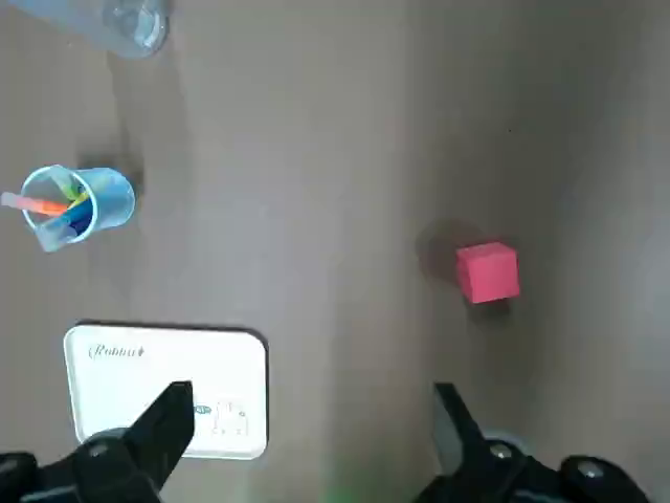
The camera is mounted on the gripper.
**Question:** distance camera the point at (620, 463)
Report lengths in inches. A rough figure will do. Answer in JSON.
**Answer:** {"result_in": 26}

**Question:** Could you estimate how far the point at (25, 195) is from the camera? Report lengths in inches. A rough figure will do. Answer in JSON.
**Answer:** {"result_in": 18}

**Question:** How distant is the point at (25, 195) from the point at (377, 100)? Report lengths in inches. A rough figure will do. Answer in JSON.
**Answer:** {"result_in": 17}

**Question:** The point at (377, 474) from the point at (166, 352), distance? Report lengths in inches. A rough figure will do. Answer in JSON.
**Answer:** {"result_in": 15}

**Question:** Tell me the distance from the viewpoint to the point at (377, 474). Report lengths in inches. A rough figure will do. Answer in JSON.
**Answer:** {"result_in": 26}

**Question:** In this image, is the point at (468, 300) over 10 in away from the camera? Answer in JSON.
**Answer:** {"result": true}

